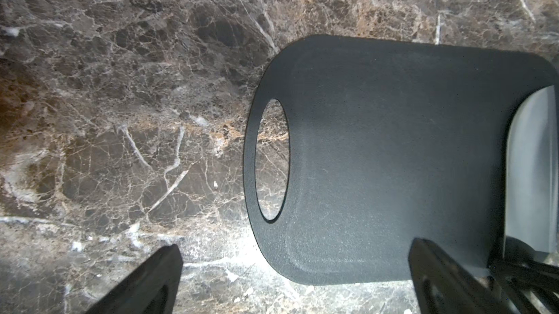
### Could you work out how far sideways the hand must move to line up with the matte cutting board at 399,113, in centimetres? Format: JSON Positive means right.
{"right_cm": 10.5}

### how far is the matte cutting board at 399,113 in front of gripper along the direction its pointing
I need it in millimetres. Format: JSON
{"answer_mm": 135}

